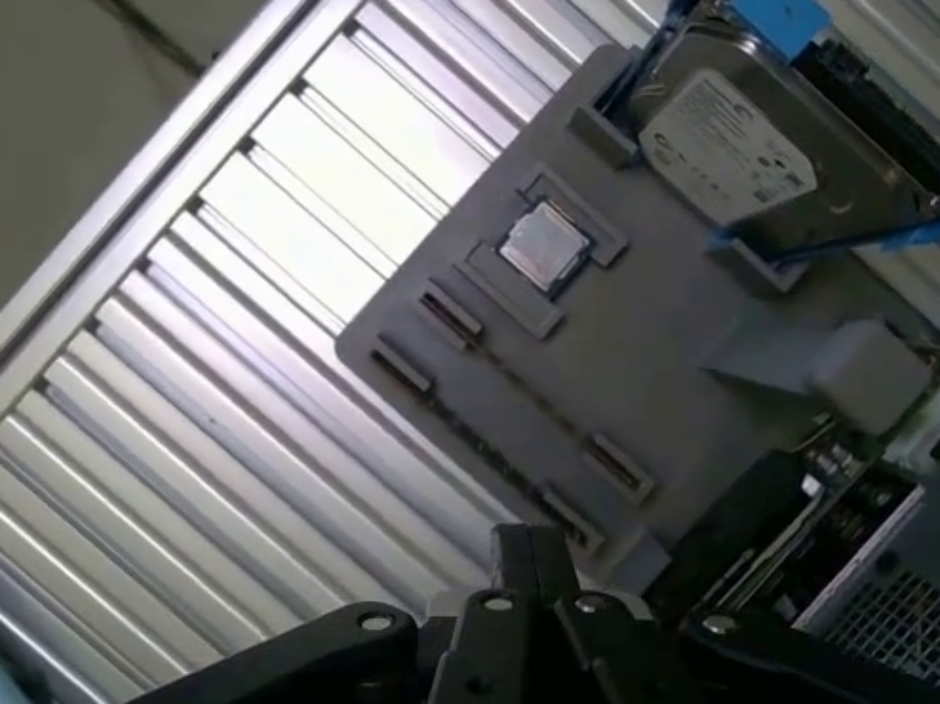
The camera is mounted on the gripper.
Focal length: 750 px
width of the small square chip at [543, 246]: 35 millimetres
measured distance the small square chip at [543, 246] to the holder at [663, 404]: 98 millimetres
